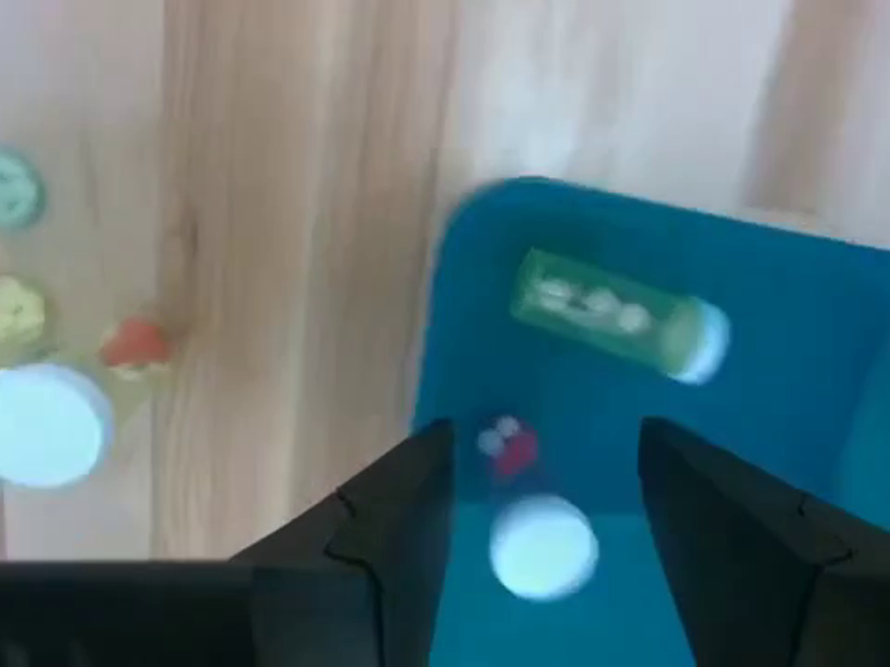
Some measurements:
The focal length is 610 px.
[INFO] L/R offset to the white cap at 38,408 (cm; count right as positive): -11
